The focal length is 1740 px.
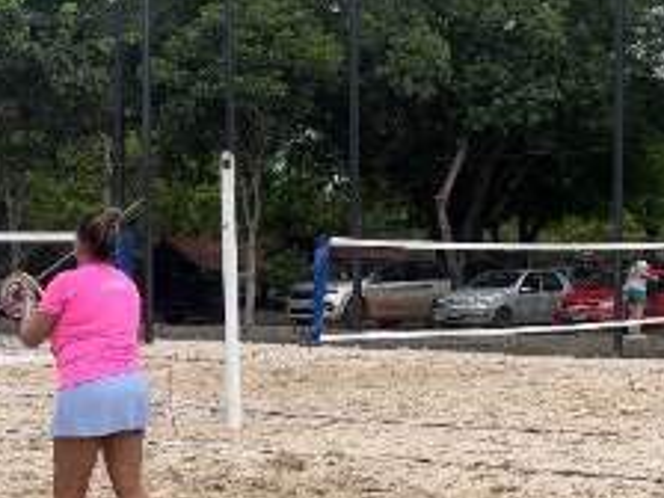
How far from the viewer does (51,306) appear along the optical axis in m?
6.63

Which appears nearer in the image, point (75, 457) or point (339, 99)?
point (75, 457)

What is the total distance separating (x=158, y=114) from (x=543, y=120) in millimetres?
7424

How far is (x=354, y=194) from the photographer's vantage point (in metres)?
29.1

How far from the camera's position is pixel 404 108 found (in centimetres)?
3444

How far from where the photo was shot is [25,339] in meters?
6.55

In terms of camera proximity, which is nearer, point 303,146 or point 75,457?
point 75,457

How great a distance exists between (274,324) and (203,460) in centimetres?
2469

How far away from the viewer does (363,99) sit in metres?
34.0

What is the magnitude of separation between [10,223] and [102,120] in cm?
481

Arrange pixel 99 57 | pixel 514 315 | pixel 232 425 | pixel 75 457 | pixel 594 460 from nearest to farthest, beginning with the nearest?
pixel 75 457 < pixel 594 460 < pixel 232 425 < pixel 514 315 < pixel 99 57

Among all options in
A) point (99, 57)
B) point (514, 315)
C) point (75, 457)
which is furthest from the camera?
point (99, 57)

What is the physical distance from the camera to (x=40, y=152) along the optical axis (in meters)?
36.7

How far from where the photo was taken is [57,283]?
21.9ft

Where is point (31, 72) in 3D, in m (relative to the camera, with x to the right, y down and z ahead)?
(-6.01, -3.52, 35.29)

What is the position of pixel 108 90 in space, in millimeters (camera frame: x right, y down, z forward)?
(-4394, -3114, 34613)

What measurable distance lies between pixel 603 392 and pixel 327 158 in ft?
69.3

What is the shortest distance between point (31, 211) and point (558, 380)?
25.1 meters

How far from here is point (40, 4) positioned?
117 ft

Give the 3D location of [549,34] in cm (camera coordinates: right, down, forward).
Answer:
(409, -403, 3264)

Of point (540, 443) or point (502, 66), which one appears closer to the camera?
point (540, 443)

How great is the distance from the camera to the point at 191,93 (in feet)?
108

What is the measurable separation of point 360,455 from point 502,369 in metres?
9.01
